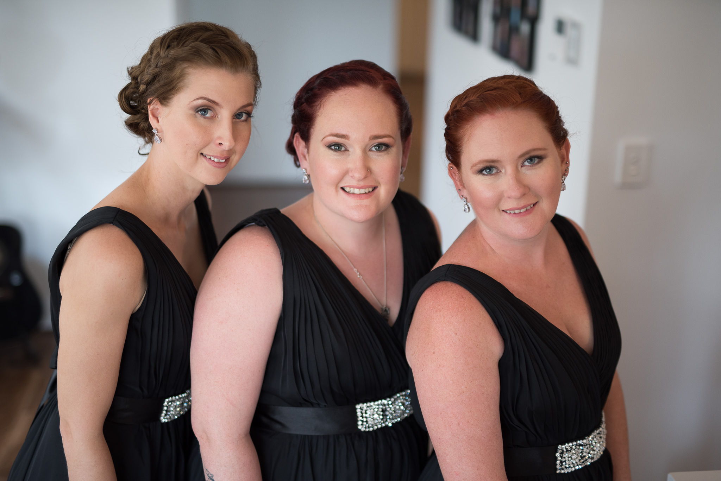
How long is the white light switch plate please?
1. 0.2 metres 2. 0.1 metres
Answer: 2. 0.1 metres
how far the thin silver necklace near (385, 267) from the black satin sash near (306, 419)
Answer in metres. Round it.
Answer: 0.3 metres
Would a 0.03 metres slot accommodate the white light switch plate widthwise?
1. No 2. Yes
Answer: 1. No
